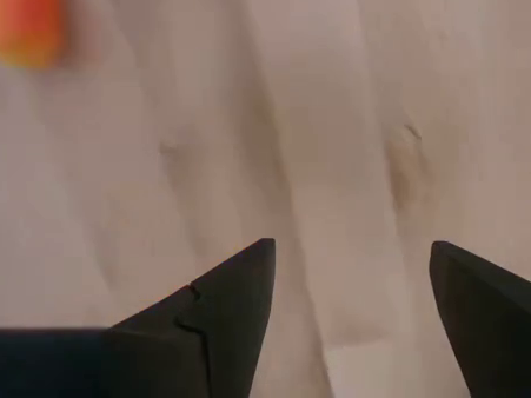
Q1. left/right + up/down from the gripper axis to the fruit at pixel [6, 5]
[centimetres]
A1. 11.6 to the left, then 6.8 up

Q2. Along the line the hand is pointing, how far ahead of the fingertips does the fruit at pixel [6, 5] lie, in centimetres? Just the number.
A2. 4.3

